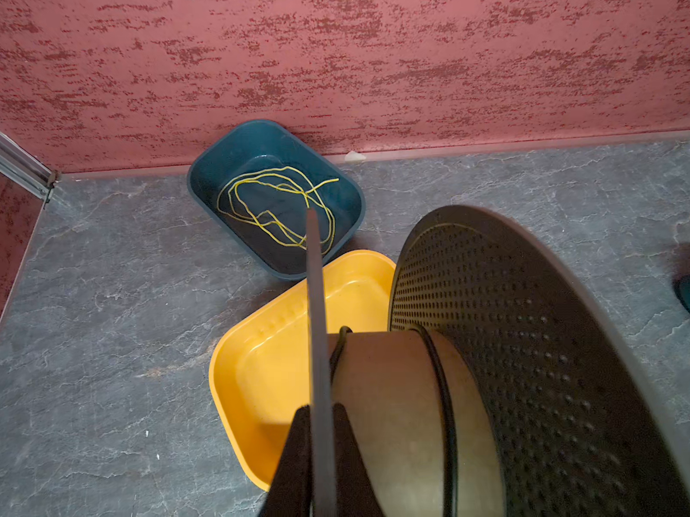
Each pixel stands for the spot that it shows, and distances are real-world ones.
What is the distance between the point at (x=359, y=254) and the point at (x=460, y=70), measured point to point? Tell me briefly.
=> The distance is about 27.2 cm.
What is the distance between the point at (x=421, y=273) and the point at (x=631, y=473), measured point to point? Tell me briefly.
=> The distance is about 10.6 cm.
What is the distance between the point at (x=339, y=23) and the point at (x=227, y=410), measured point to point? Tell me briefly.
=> The distance is about 41.9 cm.
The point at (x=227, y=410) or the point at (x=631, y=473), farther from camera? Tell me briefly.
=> Probably the point at (x=227, y=410).
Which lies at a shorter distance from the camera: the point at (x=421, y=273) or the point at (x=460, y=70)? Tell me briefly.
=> That would be the point at (x=421, y=273).
